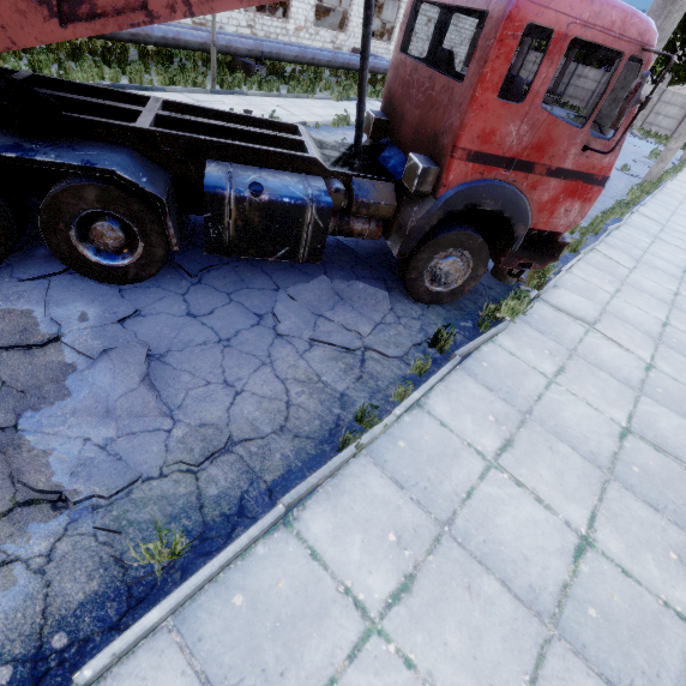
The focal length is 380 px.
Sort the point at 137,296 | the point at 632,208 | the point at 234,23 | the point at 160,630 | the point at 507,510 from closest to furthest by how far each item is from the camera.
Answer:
1. the point at 160,630
2. the point at 507,510
3. the point at 137,296
4. the point at 632,208
5. the point at 234,23

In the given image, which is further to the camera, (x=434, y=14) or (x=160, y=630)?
(x=434, y=14)

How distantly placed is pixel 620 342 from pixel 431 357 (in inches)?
148

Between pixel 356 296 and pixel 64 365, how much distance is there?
12.0ft

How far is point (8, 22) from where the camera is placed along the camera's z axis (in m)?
2.81

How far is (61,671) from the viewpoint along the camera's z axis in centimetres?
221

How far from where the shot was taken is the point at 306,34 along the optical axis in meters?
20.8

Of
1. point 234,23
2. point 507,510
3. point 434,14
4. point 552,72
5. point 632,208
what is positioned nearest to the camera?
point 507,510

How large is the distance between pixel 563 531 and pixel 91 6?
5919mm

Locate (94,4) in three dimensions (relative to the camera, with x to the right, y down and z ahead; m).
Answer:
(-1.88, -2.56, 2.87)

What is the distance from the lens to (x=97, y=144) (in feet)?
13.4

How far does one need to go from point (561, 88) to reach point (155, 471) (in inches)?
2175

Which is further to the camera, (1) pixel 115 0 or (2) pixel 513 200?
(2) pixel 513 200

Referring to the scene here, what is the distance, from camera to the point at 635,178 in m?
18.7

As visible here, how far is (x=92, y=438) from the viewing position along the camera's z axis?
325 cm

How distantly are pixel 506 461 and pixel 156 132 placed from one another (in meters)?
5.20

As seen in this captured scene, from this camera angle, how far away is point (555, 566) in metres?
3.37

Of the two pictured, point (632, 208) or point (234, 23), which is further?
point (234, 23)

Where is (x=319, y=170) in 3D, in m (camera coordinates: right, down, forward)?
(-0.30, -2.18, 4.85)

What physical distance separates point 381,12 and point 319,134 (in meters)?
21.7

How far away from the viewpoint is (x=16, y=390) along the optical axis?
11.2ft

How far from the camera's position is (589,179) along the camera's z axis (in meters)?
4.88

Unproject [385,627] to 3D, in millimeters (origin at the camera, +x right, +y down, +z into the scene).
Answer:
(301, 2029, 2743)
